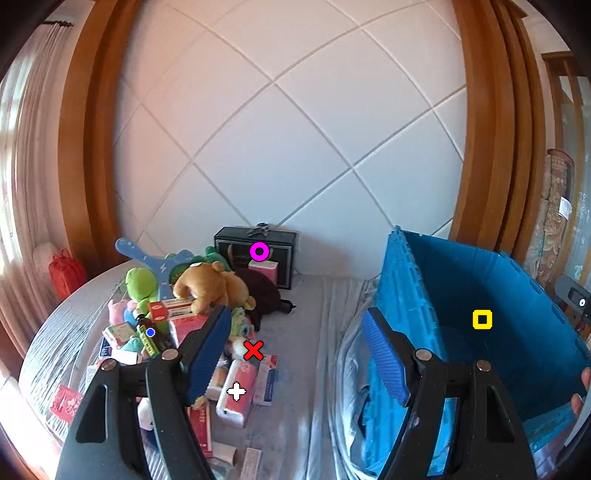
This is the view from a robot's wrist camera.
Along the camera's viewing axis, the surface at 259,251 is 710 mm out.
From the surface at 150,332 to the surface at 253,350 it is 220 mm.
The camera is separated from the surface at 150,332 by 376 mm.
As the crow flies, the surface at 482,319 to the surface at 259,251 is 727 mm.
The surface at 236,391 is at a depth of 321 mm.
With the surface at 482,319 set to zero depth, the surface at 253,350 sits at -66 mm.
